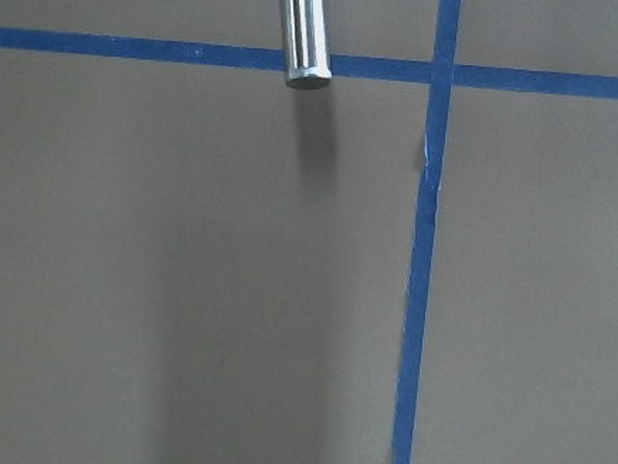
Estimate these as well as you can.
Report the depth value at pixel column 2, row 240. In cm, please. No need to be exact. Reply in plain English.
The estimated depth of pixel column 2, row 240 from the camera is 34 cm.
How far is pixel column 505, row 257 from where the picture was taken? In cm, please. No need to be exact. Reply in plain English.
From the viewpoint of this photo, pixel column 505, row 257 is 30 cm away.
Tell me the distance from the camera to pixel column 84, row 212. In cm, please. No need to be exact. Reply in plain English.
Relative to the camera, pixel column 84, row 212 sits at a depth of 34 cm.
Depth to pixel column 238, row 30, please. In cm, please. No need to be exact. Reply in plain English.
The image puts pixel column 238, row 30 at a depth of 32 cm.
Quick check: how far is pixel column 505, row 257 from pixel column 2, row 240? In cm, please. No need to be exact. Reply in plain English.
A string stretched from pixel column 505, row 257 to pixel column 2, row 240 would measure 25 cm.
camera to pixel column 53, row 186 distance pls
In cm, please. No need to be exact. Reply in plain English.
From the lens, pixel column 53, row 186 is about 34 cm away.
depth from camera for pixel column 50, row 115
In cm, please. No need to be exact. Reply in plain English.
The camera sees pixel column 50, row 115 at a depth of 34 cm.
